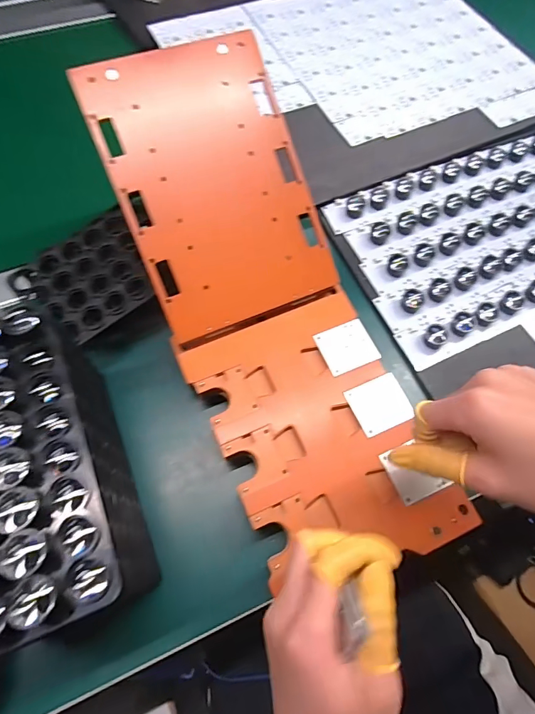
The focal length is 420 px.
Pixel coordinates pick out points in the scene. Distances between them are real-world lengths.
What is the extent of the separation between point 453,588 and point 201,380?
720 mm

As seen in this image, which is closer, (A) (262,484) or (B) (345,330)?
(A) (262,484)

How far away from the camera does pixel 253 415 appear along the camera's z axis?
0.356 m

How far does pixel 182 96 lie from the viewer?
1.172ft

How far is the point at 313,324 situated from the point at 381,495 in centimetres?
16.1

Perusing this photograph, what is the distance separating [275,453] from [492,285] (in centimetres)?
29.8

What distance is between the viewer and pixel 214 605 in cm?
35.5

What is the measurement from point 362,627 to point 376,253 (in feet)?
1.189

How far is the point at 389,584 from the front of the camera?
0.228m

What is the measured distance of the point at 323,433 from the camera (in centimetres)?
35.1

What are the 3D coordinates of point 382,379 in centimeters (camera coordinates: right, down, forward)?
(10.2, 2.0, 37.1)

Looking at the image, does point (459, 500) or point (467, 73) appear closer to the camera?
point (459, 500)

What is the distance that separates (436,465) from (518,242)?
13.27 inches

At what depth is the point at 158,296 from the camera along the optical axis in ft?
1.177

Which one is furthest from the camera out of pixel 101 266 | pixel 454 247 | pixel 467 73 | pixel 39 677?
pixel 467 73

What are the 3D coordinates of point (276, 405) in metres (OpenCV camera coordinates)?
(0.008, 0.042, 0.361)

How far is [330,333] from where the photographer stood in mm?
388

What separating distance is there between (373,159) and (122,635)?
1.811ft

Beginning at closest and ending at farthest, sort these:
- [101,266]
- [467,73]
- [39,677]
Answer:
[39,677]
[101,266]
[467,73]

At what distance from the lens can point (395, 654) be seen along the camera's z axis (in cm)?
21.6

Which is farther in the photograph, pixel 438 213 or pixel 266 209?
pixel 438 213

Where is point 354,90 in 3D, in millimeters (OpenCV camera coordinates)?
(113, -347, 551)

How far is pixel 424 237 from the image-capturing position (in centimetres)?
47.0
